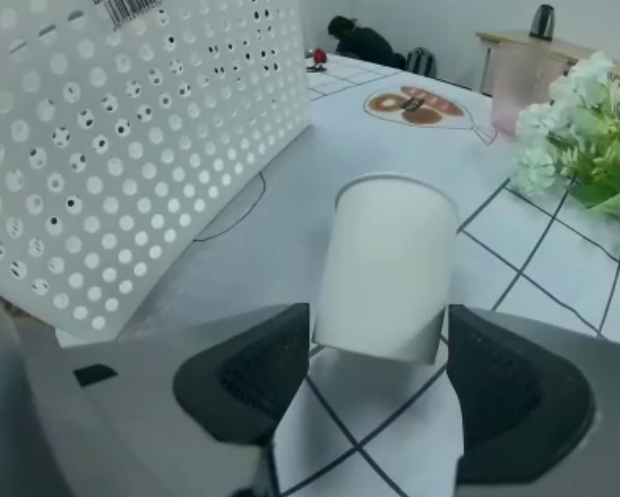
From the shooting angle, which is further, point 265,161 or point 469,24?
point 469,24

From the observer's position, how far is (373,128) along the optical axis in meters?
0.252

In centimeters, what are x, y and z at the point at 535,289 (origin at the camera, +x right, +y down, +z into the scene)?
(14.5, 3.7, 11.7)

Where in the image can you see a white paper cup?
[384,254]

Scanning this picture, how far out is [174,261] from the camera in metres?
0.196

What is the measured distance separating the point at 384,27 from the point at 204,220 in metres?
3.148

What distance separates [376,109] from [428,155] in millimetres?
123

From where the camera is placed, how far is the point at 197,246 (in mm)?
201

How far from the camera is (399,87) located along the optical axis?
0.313 m

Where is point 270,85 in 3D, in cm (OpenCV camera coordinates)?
(-4.7, -15.5, 20.3)

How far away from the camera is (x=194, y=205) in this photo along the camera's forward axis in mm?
194

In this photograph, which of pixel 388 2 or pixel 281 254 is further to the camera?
pixel 388 2

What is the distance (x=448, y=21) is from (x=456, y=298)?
268.7 centimetres

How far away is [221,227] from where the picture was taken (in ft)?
0.684

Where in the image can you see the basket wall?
(133, 104)

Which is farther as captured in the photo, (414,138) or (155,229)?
(414,138)

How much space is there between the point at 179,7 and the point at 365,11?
328.8 centimetres

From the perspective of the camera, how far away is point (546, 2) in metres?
0.556

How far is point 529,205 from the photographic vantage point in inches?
5.80
